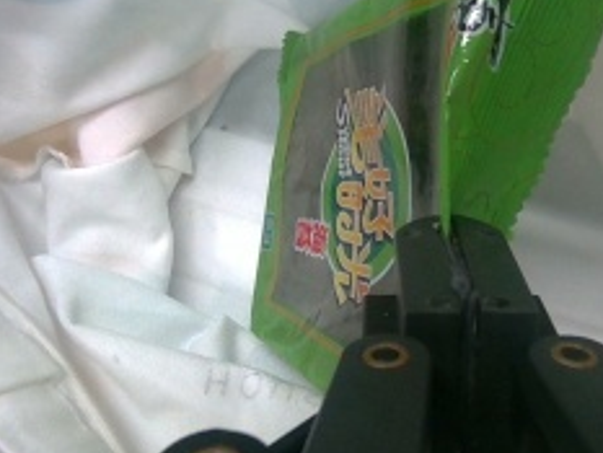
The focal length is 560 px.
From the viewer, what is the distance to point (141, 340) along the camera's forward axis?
212 millimetres

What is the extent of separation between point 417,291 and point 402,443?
30 mm

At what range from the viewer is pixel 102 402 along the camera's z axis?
0.196 m

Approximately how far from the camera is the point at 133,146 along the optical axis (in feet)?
0.802

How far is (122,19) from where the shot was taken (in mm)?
216

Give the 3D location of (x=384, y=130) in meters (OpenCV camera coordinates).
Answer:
(0.021, -0.023, 0.137)

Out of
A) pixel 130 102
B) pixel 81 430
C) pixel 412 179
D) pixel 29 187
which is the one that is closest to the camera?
pixel 412 179

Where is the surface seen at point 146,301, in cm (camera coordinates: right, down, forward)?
(-5.8, 2.9, 22.7)

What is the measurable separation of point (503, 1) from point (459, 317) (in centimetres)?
5.3

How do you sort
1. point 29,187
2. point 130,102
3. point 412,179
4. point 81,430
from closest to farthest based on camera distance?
point 412,179 → point 81,430 → point 130,102 → point 29,187

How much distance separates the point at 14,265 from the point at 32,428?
0.081 metres

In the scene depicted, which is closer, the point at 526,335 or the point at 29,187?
the point at 526,335

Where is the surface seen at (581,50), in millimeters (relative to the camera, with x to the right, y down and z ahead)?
(51, -32, 96)

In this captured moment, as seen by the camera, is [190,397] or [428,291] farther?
[190,397]

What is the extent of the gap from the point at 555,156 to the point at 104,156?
17.7 centimetres

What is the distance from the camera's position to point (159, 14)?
21.6 centimetres

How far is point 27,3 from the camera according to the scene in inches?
8.40

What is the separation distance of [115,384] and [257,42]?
138 mm

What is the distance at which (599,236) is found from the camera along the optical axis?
0.181m

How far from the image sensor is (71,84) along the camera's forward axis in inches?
9.19

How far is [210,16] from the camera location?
0.714 ft

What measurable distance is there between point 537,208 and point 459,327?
13.7 cm

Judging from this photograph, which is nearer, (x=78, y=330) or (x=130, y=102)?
(x=78, y=330)
